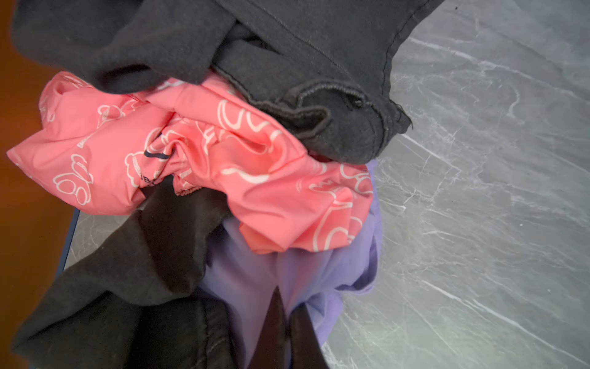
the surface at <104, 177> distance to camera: 20.4 cm
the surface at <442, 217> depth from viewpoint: 21.1 cm
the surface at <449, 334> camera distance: 18.3 cm
